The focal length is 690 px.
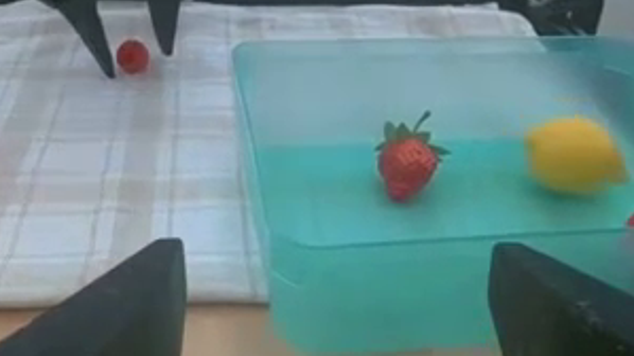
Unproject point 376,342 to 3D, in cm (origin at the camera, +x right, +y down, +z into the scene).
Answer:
(2.5, 7.1, 29.9)

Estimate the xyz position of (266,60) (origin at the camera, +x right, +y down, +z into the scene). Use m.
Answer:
(-0.030, -0.068, 0.399)

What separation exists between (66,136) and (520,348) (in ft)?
1.24

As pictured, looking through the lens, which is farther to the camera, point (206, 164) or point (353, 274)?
point (206, 164)

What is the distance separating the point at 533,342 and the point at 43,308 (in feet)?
0.88

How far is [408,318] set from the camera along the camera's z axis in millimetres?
291

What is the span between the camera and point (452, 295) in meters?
0.28

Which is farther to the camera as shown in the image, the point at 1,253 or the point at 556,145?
the point at 556,145

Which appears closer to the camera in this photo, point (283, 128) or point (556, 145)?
point (556, 145)

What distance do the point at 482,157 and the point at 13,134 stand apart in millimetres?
295

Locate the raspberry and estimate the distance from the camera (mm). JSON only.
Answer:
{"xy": [134, 56], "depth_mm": 492}

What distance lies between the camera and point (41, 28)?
1.787 feet

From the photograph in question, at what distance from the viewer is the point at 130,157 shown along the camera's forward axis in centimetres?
40.8

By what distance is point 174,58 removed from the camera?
522mm

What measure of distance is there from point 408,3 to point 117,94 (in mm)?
305

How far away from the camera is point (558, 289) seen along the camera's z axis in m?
0.09

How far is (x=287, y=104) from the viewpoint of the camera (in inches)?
16.52

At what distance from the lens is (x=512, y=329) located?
0.10m
